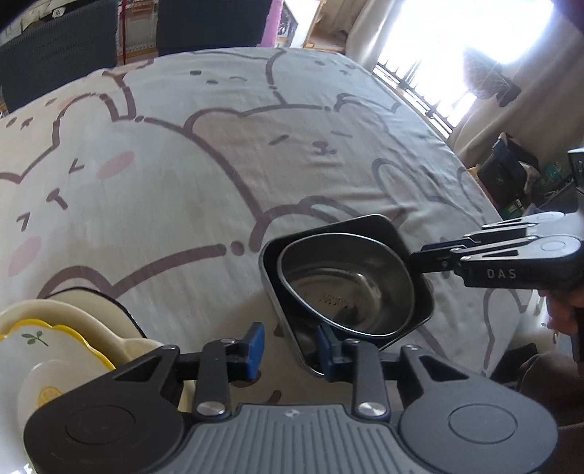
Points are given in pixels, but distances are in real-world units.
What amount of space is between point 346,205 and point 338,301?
12.1 centimetres

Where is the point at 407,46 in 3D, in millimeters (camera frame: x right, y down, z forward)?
(1159, -2186, 1857)

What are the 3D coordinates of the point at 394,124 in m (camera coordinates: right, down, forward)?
(0.188, -0.259, 0.423)

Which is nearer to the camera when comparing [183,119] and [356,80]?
[183,119]

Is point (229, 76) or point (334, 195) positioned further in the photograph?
point (229, 76)

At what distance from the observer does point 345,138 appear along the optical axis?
0.357 metres

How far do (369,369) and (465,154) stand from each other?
2299 mm

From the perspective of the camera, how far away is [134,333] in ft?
0.486

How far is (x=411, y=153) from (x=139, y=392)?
1.537 feet

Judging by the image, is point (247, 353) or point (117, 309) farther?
point (117, 309)

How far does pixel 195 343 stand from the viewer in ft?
0.648

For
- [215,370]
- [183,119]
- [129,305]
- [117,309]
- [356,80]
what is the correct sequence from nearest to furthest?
[215,370], [117,309], [129,305], [183,119], [356,80]

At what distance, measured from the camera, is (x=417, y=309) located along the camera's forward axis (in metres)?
0.205

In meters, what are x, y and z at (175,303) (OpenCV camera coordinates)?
(-0.093, 0.030, 0.206)

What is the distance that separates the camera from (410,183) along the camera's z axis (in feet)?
1.166

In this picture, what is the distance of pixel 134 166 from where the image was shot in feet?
0.807

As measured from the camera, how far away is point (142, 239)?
219mm

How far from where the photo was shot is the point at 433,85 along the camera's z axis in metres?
1.889

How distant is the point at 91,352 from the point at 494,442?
0.175m

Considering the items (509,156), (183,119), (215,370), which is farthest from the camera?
(509,156)

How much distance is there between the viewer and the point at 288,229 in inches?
10.38

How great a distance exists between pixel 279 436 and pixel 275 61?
575 millimetres

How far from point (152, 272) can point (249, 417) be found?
0.189m
